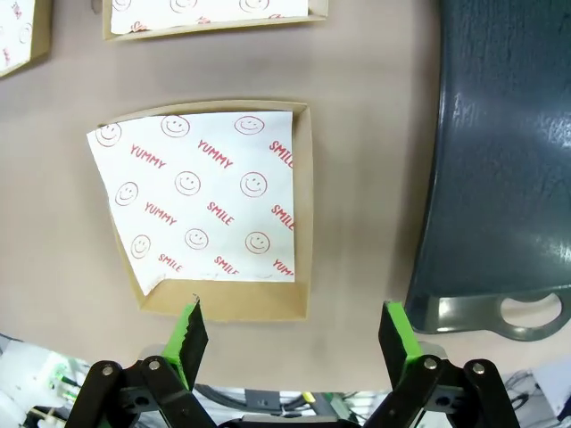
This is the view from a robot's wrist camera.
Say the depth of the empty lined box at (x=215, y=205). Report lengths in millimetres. 221 mm from the camera.
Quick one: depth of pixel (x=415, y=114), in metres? Approximately 0.189 m.
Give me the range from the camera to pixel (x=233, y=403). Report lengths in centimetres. Looks like 52.3 cm.
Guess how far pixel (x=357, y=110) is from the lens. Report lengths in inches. The depth is 7.5 in.
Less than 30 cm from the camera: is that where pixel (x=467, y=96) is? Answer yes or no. Yes
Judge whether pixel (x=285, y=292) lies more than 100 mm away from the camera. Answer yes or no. Yes
